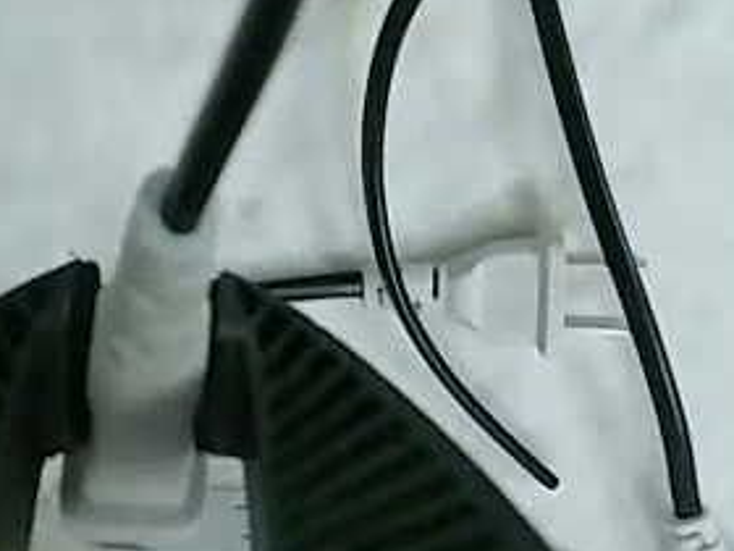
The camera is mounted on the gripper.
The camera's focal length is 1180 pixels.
<question>Pixel (507, 410) is how far from the camera?
a: 20.6 inches
b: 44.5 inches
c: 9.6 inches</question>
<answer>c</answer>
<question>Of the two, pixel (64, 426) and pixel (386, 247), which is closest to the camera?
a: pixel (386, 247)
b: pixel (64, 426)</question>
<answer>b</answer>
<question>By how much does the camera's distance to pixel (543, 198) exceed its distance to pixel (294, 408)?
a: 2.2 inches
b: 4.7 inches</question>
<answer>b</answer>
<question>What's the range from the camera to pixel (441, 310)?
a: 9.2 inches
b: 4.5 inches</question>
<answer>a</answer>
<question>how far between pixel (64, 426) and pixel (386, 247)
a: 4.1 inches
b: 2.1 inches
c: 1.0 inches
d: 8.2 inches</question>
<answer>a</answer>
<question>what is distance of pixel (284, 350) to the camera
a: 4.8 inches
b: 8.7 inches</question>
<answer>a</answer>
